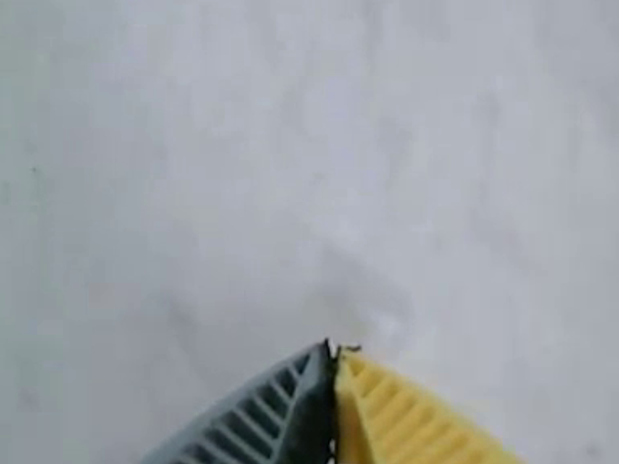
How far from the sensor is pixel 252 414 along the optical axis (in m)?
0.11

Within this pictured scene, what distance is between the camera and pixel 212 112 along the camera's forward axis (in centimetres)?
15.8

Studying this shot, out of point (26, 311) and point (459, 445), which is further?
point (26, 311)

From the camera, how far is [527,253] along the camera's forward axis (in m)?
0.14

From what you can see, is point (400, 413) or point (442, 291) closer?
point (400, 413)

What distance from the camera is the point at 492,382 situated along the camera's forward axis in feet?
0.47

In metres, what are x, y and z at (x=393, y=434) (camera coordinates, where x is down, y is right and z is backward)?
(0.029, 0.012, -0.106)

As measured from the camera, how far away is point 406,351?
0.15 m

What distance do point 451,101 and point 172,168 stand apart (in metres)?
0.06

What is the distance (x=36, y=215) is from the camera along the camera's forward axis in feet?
0.53

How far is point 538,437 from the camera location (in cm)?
13.9

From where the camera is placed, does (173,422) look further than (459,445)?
Yes

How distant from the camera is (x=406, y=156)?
150 millimetres

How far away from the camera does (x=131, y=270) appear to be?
0.16m

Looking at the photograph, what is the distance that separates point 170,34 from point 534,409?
10.9 cm

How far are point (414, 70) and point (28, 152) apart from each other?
8.5cm

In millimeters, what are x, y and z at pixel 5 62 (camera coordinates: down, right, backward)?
(-37, -66, -167)

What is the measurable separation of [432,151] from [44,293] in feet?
0.29

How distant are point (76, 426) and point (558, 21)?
0.426 ft

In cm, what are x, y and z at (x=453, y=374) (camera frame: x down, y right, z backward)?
(2.8, 2.9, -14.3)

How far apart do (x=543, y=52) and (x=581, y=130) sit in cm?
1.8
